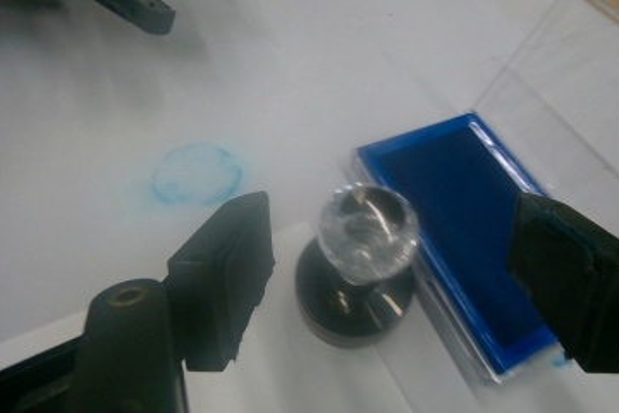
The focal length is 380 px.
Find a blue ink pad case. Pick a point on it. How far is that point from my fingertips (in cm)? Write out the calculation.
Where the fingertips would meet: pixel (389, 228), depth ≈ 11.2 cm
Blue ink pad case: pixel (446, 164), depth ≈ 21.4 cm
Forward = object depth - fingertip depth = 21.4 - 11.2 = 10.2 cm
Right of the fingertips ≈ 4.0 cm
Down from the fingertips ≈ -3.0 cm
Total distance = √(forward² + right² + down²) = √(10.2² + 4.0² + (-3.0)²) = 11.4 cm
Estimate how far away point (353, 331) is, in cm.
15.5
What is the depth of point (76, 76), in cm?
24.3
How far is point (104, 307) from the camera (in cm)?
6.3
